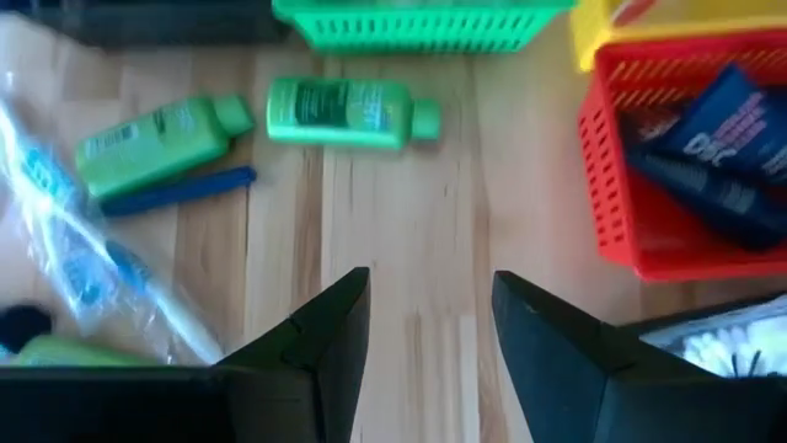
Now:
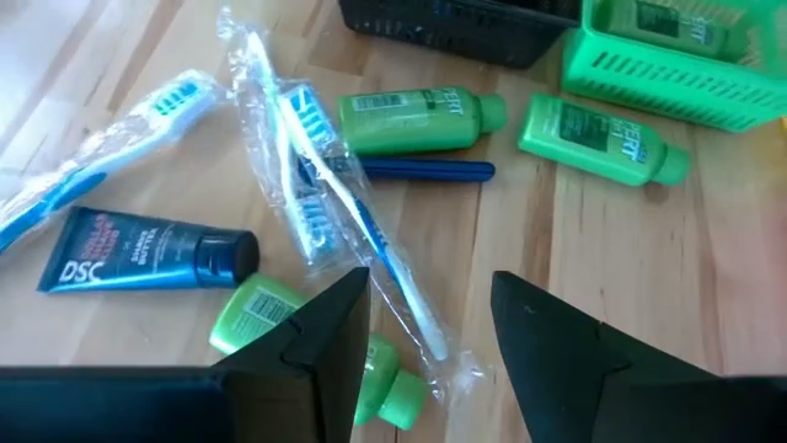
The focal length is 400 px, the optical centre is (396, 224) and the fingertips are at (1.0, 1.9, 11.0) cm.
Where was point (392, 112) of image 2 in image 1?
[126, 147]
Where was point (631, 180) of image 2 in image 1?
[388, 145]
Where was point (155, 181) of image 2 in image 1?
out of view
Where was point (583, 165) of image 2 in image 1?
[335, 142]
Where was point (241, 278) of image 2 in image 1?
[19, 347]
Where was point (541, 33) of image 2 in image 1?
[254, 16]
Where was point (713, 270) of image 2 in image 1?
[487, 215]
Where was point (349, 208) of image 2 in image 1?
[103, 256]
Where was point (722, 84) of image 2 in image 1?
[453, 20]
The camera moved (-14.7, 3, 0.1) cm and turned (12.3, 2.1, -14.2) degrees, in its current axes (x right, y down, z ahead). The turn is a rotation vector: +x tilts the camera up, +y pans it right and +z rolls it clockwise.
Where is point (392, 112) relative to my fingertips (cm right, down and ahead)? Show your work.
Same point in image 1: (126, 147)
Lens distortion: small
With the camera's turn undone = (126, 147) rotated by (-12.3, -2.1, 14.2) degrees = (131, 168)
Shift in x = 131 - 392 = -261 px
Pixels from centre = 131 - 396 = -265 px
Depth = (focal length * move right - pixels from centre * move ahead) / shift = (400 * (-14.7) - (-265) * 0.1) / (-261) = (-5880 - (-26.5)) / (-261) = -5853.5 / (-261) = 22.4 cm
Right of the camera = (x - centre x) * depth / focal length = (392 - 396) * 22.4 / 400 = -0.2 cm
Down from the camera = (y - centre y) * depth / focal length = (112 - 224) * 22.4 / 400 = -6.3 cm
From the fingertips = (right, down, depth) - fingertips = (-0.2, -6.3, 22.4) - (1.0, 1.9, 11.0) = (-1.2, -8.2, 11.4) cm
Would the fingertips close on that exact spot? no
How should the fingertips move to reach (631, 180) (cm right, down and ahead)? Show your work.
Same point in image 1: (388, 145)
Lens distortion: small
With the camera's turn undone = (388, 145) rotated by (-12.3, -2.1, 14.2) degrees = (382, 230)
Shift in x = 382 - 631 = -249 px
Pixels from centre = 382 - 396 = -14 px
Depth = (focal length * move right - pixels from centre * move ahead) / shift = (400 * (-14.7) - (-14) * 0.1) / (-249) = (-5880 - (-1.4)) / (-249) = -5878.6 / (-249) = 23.6 cm
Right of the camera = (x - centre x) * depth / focal length = (631 - 396) * 23.6 / 400 = 13.9 cm
Down from the camera = (y - centre y) * depth / focal length = (180 - 224) * 23.6 / 400 = -2.6 cm
From the fingertips = (right, down, depth) - fingertips = (13.9, -2.6, 23.6) - (1.0, 1.9, 11.0) = (12.9, -4.5, 12.6) cm
Would the fingertips close on that exact spot? no
